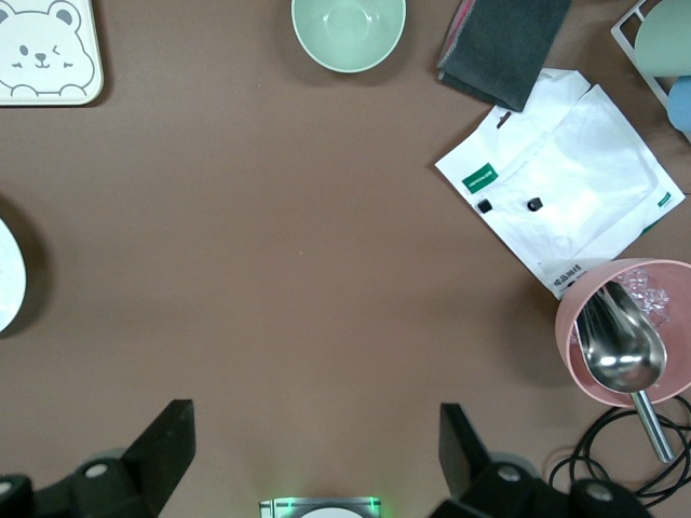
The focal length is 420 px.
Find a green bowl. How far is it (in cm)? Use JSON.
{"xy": [349, 37], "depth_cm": 47.9}
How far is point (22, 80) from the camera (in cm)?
48.5
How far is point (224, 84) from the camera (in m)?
0.50
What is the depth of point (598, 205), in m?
0.55
